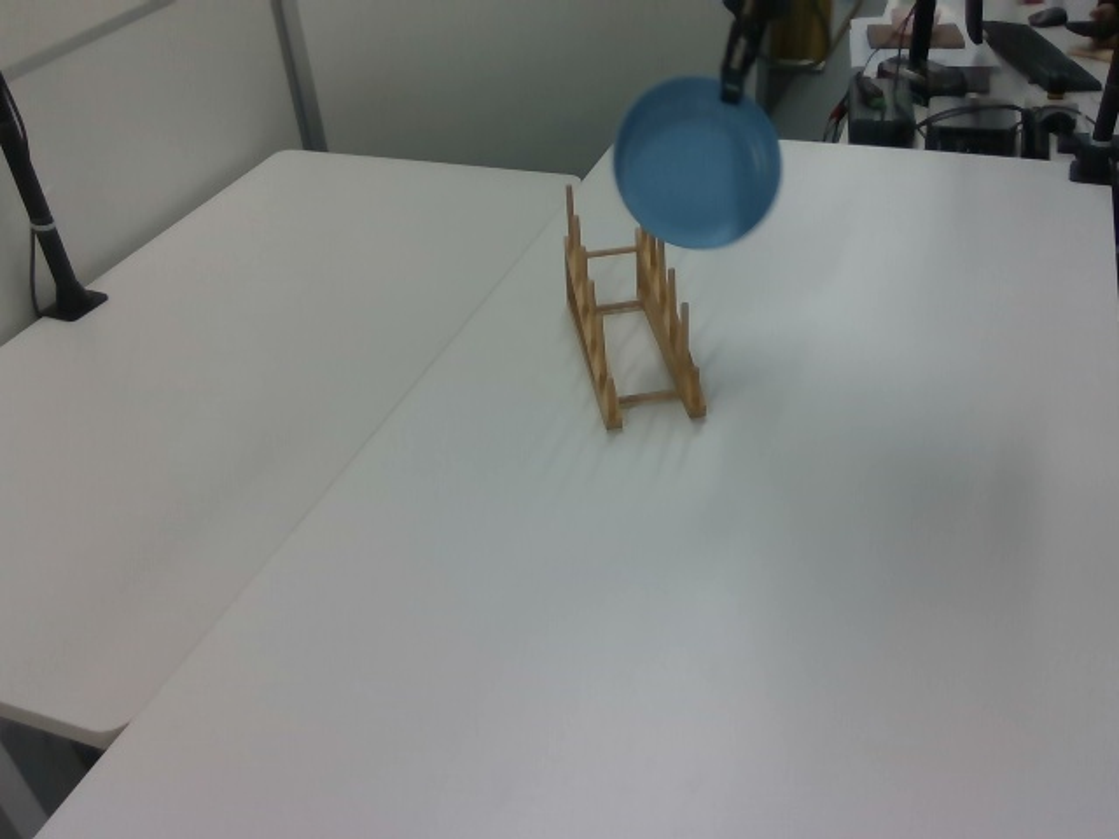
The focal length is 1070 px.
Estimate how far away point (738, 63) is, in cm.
110.4
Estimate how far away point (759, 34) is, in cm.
111.4
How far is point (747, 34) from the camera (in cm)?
109.7
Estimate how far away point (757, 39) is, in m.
1.118
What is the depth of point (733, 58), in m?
1.105
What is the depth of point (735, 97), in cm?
119.2
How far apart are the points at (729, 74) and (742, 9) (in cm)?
7.1
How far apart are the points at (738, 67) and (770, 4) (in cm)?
6.8
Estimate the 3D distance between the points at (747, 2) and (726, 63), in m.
0.063
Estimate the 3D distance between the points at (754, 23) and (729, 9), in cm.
2.9
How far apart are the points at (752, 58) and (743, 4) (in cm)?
8.0
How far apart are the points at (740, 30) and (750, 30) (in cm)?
1.1
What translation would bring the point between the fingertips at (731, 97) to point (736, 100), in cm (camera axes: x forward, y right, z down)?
-1.0, 0.4, 0.7
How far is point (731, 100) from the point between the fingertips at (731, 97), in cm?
1.8
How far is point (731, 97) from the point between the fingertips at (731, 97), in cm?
1.9
